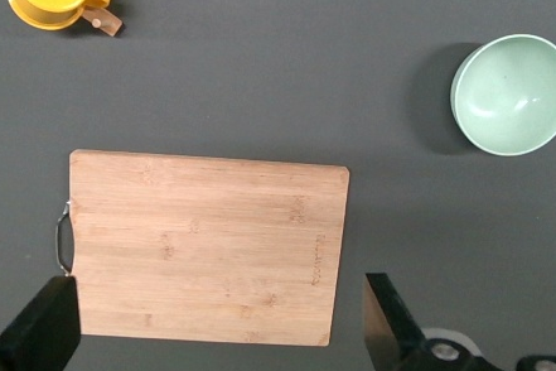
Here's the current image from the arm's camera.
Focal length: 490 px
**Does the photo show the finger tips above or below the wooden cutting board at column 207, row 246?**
The finger tips appear below the wooden cutting board at column 207, row 246 in the photo.

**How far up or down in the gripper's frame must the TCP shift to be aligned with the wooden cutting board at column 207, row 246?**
In the end effector's frame, the vertical correction needed to align with the wooden cutting board at column 207, row 246 is 12.8 centimetres down.

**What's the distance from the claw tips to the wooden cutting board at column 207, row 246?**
Measured from the fingertips, the wooden cutting board at column 207, row 246 is 44.5 centimetres away.

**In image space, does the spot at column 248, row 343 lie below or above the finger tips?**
In the frame, the spot at column 248, row 343 is below the finger tips.

